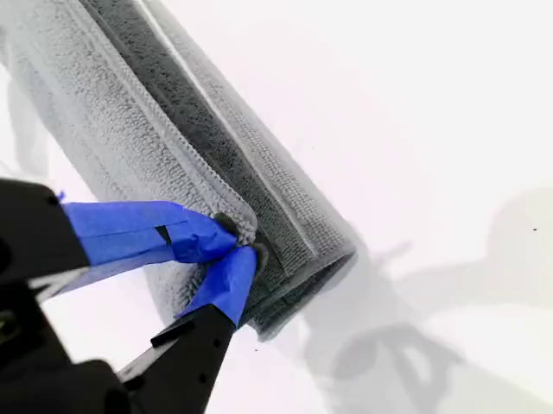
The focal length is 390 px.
Input: distance camera point (365, 260)
Answer in centimetres. Just the number.
Output: 15.6
Input: Quick one: depth of point (513, 145)? Answer in centimetres. Just the number.
Output: 12.8
Input: farther from camera: point (365, 197) than point (539, 92)?
Output: yep
Input: how far between point (539, 92) and point (365, 197)
Answer in centimetres. Just the number.
Output: 6.5
Input: Depth estimate for point (446, 203), please. Answer in centimetres. Just the number.
Output: 14.0
Input: please estimate depth for point (461, 91)
Answer in centimetres. Just the number.
Output: 13.2
